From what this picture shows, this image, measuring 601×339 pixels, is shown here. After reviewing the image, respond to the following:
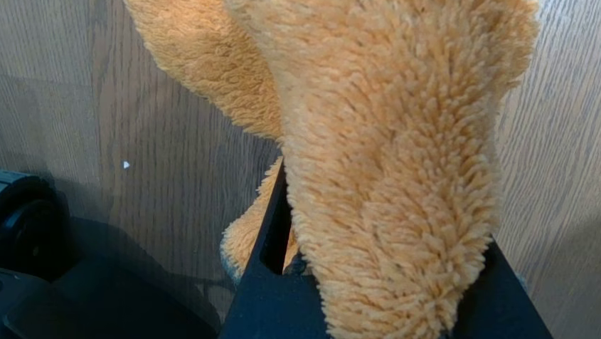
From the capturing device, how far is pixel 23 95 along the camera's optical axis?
1.577ft

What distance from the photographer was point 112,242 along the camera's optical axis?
0.55m

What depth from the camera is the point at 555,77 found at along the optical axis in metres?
0.42

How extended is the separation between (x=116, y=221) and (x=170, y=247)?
0.07 m

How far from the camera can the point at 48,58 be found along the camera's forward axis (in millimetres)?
461

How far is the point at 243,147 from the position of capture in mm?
480

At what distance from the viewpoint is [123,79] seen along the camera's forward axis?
46.2cm

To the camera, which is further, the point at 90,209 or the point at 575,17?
the point at 90,209

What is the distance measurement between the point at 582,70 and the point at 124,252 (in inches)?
20.88

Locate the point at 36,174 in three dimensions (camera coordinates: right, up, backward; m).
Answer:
(-0.293, -0.004, -0.519)

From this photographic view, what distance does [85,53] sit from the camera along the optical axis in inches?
17.89

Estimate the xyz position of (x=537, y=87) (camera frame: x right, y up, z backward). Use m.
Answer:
(0.230, 0.079, -0.426)

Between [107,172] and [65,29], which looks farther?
[107,172]

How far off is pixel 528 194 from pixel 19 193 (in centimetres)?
51.8

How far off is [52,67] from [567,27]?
1.641 feet

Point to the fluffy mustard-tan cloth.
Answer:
[380, 104]

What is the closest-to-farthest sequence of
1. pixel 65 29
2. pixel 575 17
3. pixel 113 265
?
1. pixel 575 17
2. pixel 65 29
3. pixel 113 265

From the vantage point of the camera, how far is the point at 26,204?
469 millimetres
